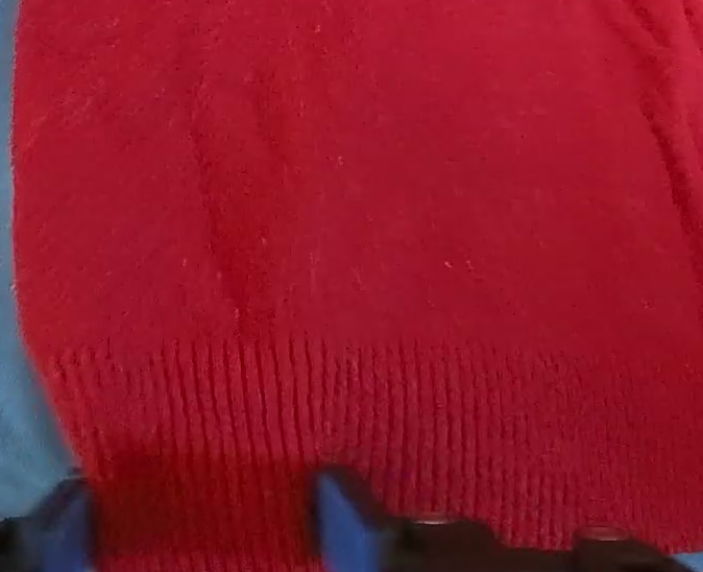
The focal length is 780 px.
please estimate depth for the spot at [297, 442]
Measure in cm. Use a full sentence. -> Measured from the camera, the spot at [297, 442] is 16.1 centimeters away.
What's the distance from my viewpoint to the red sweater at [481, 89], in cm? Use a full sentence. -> The range from the camera to the red sweater at [481, 89] is 20.5 centimeters.
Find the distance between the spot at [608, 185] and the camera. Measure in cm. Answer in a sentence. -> The distance from the camera to the spot at [608, 185] comes out to 21.5 centimeters.
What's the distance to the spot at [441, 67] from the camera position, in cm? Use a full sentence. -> Measured from the camera, the spot at [441, 67] is 20.2 centimeters away.
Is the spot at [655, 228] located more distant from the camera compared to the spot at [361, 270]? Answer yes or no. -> Yes
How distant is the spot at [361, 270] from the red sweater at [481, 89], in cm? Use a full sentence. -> In the real scene, the red sweater at [481, 89] and the spot at [361, 270] are separated by 6.6 centimeters, point to point.
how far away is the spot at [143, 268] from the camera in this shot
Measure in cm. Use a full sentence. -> The estimated depth of the spot at [143, 268] from the camera is 16.0 centimeters.
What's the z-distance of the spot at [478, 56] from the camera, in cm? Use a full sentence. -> The range from the camera to the spot at [478, 56] is 20.7 centimeters.
